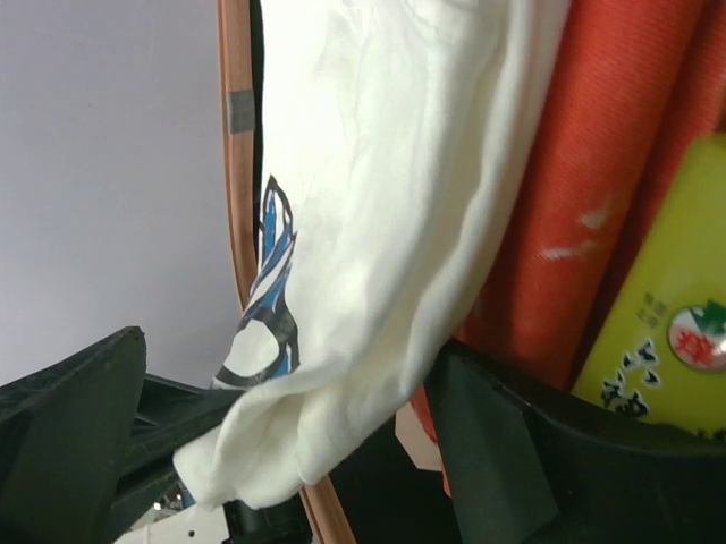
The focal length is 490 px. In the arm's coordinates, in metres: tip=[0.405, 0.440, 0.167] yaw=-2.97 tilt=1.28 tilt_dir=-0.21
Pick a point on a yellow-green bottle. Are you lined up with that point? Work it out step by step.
Yellow-green bottle: at (680, 368)
Where the gripper would land, going straight down: (427, 303)
Offset right in the image ≈ 0.075 m
Offset up in the image ≈ 0.034 m (measured parallel to the ground, though from here the point appears below the landing spot)
Image right, in the arm's axes = (cos(yaw), sin(yaw)) = (cos(-2.97), sin(-2.97)) = (-0.985, -0.171)
Image up, in the arm's axes = (-sin(yaw), cos(yaw)) = (0.171, -0.985)
Move = offset right × image right + offset up × image up = 0.075 × (-0.985, -0.171) + 0.034 × (0.171, -0.985) = (-0.068, -0.046) m
Goal = tip + move = (0.405, 0.440) + (-0.068, -0.046) = (0.337, 0.394) m
Distance to move = √((-0.068)² + (-0.046)²) = 0.082 m
Lined up (within 0.02 m)? 0.082 ≥ 0.02, so no
